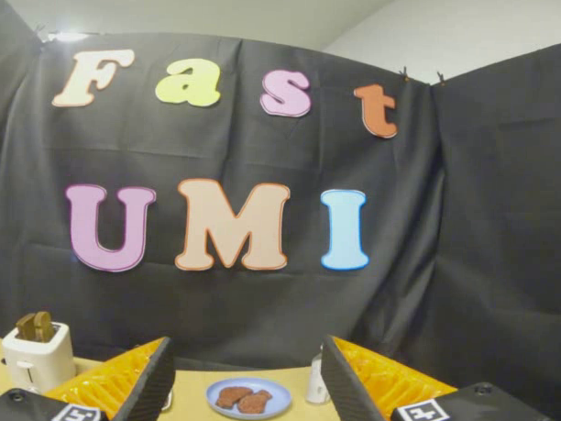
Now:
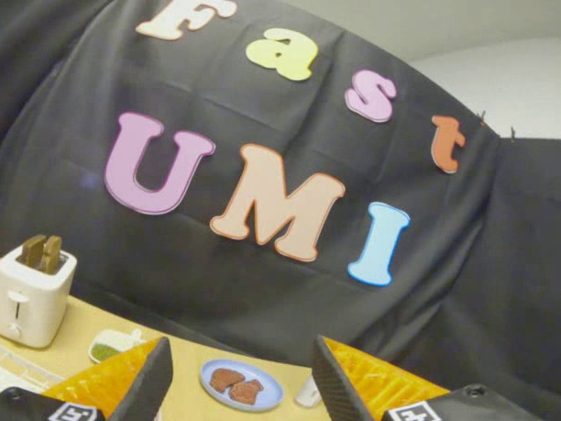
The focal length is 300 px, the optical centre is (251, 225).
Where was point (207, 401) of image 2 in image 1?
[217, 418]
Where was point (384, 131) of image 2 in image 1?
[309, 122]
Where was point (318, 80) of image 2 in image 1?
[230, 97]
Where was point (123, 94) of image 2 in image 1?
[61, 170]
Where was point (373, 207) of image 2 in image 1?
[325, 197]
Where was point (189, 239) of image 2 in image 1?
[164, 282]
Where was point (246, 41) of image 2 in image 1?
[152, 84]
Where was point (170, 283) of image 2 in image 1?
[163, 324]
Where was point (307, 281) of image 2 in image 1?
[287, 286]
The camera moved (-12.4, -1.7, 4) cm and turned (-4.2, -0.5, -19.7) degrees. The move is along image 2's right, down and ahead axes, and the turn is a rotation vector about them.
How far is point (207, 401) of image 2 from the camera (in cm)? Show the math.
Same point in image 1: (217, 418)
Lens distortion: too large to triangulate
Estimated depth ≈ 51.4 cm
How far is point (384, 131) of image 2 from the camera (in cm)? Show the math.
Same point in image 1: (309, 122)
Lens distortion: too large to triangulate
Estimated depth ≈ 101.3 cm
